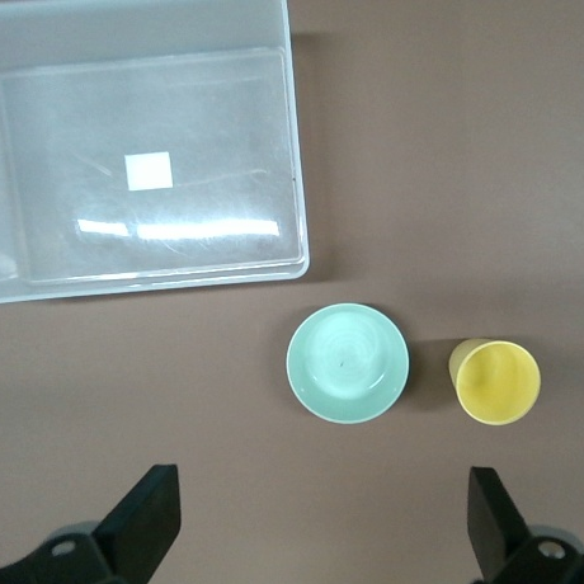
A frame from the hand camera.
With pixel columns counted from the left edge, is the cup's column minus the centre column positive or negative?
Positive

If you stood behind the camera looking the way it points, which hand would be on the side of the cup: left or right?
Right

